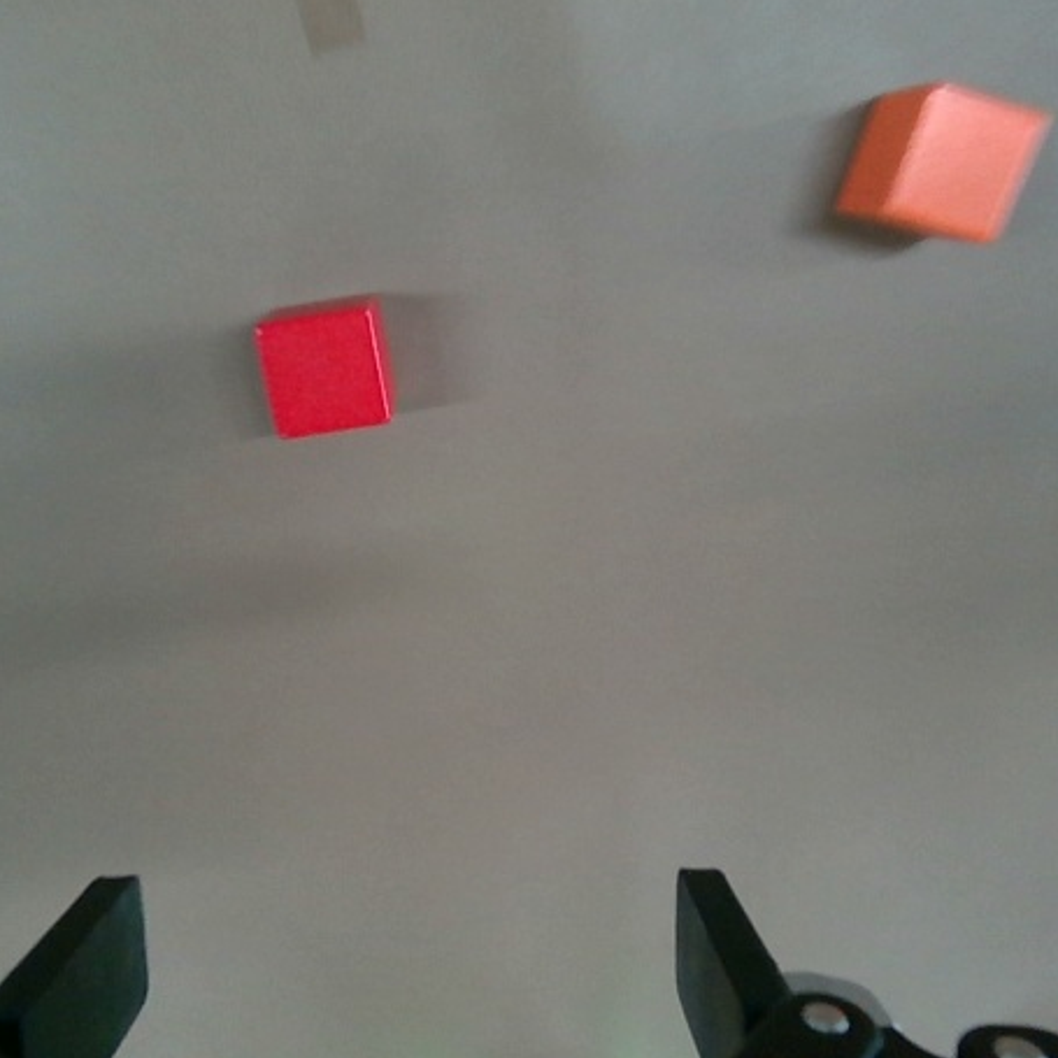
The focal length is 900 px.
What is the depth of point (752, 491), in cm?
44.9
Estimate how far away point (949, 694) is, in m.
0.502
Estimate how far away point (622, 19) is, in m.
0.367
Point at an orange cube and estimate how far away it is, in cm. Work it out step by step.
Position in the image: (940, 159)
Edge pixels: (855, 138), (1020, 187)
Size in the image = √((1020 − 855)² + (187 − 138)²) = 172 px
Physical size ≈ 6.9 cm
Depth = focal length × physical size ÷ size in the image = 900 × 6.9 ÷ 172 = 36.1 cm
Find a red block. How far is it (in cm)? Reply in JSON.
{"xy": [326, 368], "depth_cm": 37.0}
